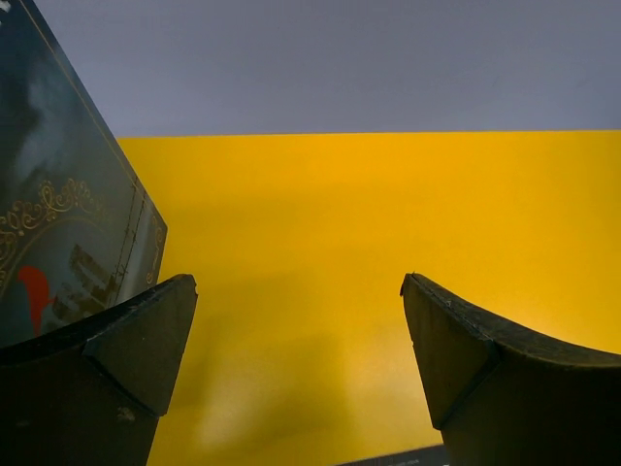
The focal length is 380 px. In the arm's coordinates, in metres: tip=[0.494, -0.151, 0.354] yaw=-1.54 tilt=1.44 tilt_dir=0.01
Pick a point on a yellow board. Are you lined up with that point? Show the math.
Yellow board: pixel (298, 232)
Spot straight below the gripper: (286, 325)
Error right in the picture ~ 0.005 m
Error up in the picture ~ 0.054 m
Picture right, in the arm's axes = (cos(yaw), sin(yaw)) = (cos(-1.54), sin(-1.54)) = (0.031, -1.000)
Picture up, in the arm's axes = (-sin(yaw), cos(yaw)) = (1.000, 0.031)
Move = error right * picture right + error up * picture up = 0.005 * (0.031, -1.000) + 0.054 * (1.000, 0.031) = (0.054, -0.003) m
Target = tip + move = (0.494, -0.151) + (0.054, -0.003) = (0.548, -0.154) m
Length of the move = sqrt(0.054**2 + (-0.003)**2) = 0.054 m
Lined up (within 0.02 m)? 0.054 >= 0.02, so no
